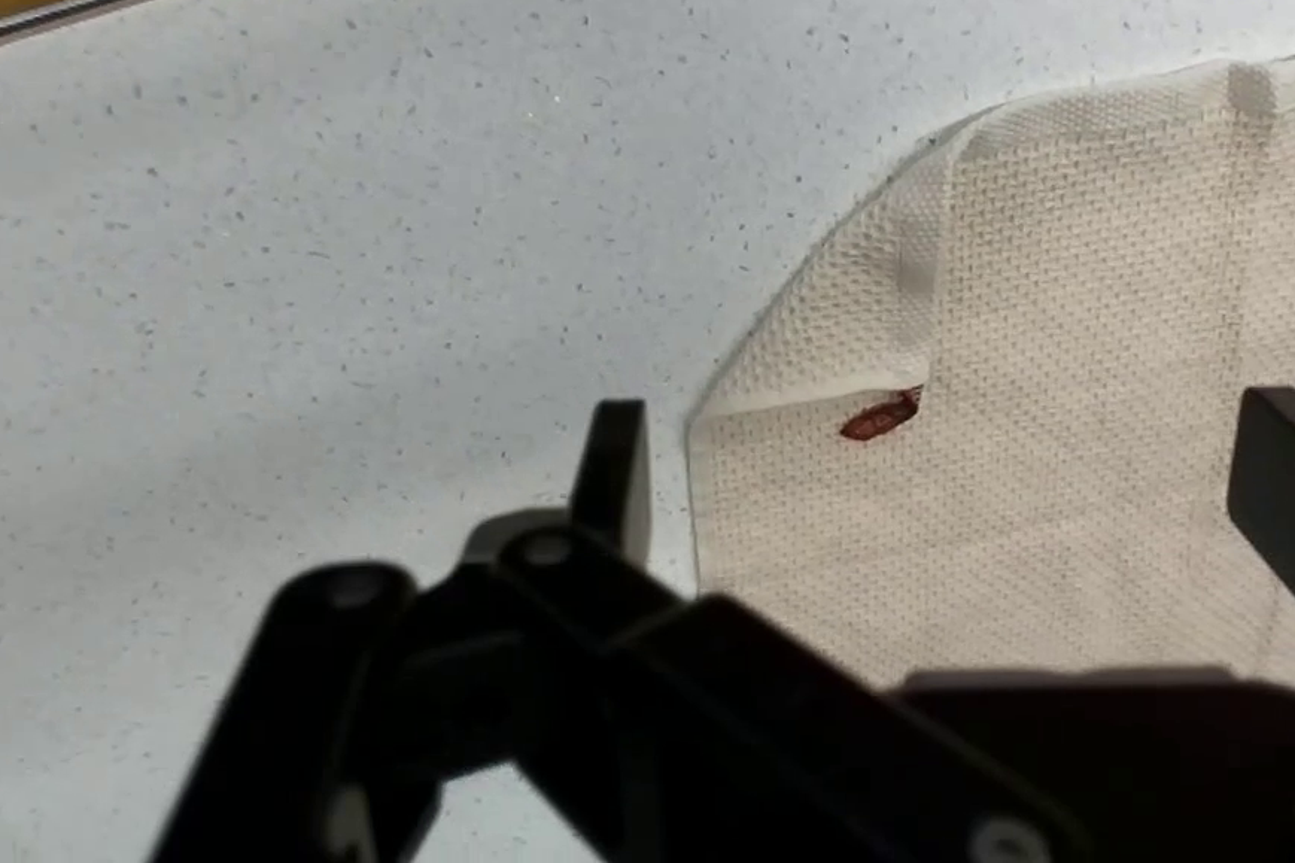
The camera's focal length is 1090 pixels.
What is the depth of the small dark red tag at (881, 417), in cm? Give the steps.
Real size ≈ 3.4 cm
Edge pixels: (844, 437), (920, 397)
Size in the image = √((920 − 844)² + (437 − 397)²) = 86 px
Distance = focal length × real size / size in the image = 1090 × 3.4 / 86 = 43.1 cm
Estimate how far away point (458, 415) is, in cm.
40.0
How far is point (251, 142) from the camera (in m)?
0.345
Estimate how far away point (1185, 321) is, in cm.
44.8
